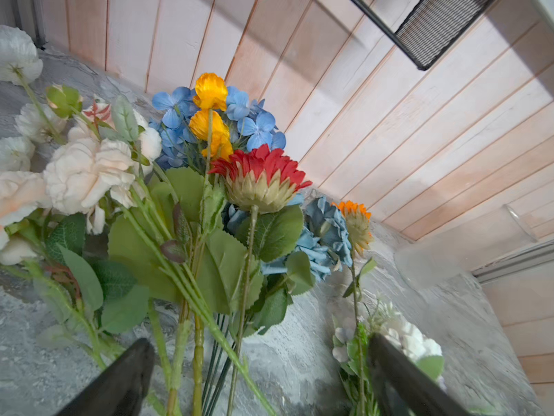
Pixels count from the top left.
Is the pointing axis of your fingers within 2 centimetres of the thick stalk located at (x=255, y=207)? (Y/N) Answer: Y
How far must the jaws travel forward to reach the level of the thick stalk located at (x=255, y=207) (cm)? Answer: 14.8
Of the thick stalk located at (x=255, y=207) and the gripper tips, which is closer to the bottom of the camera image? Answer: the gripper tips
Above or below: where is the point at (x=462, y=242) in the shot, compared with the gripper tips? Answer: above
